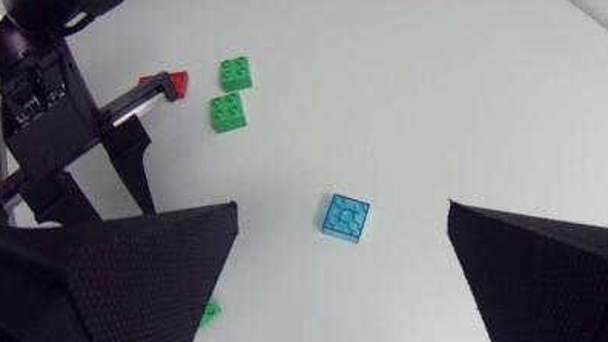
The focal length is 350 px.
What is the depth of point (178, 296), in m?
0.068
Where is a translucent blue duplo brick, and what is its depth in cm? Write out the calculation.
Pixel: (346, 217)
Edges: (328, 212), (363, 224)
Size in pixels = sqrt((363 - 328)^2 + (224 - 212)^2) = 37 px
Physical size ≈ 2.9 cm
Depth = focal length * physical size / size in pixels = 350 * 2.9 / 37 = 27.4 cm
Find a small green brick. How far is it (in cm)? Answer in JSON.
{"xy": [235, 75], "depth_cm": 35.3}
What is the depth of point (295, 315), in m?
0.242
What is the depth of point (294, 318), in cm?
24.0
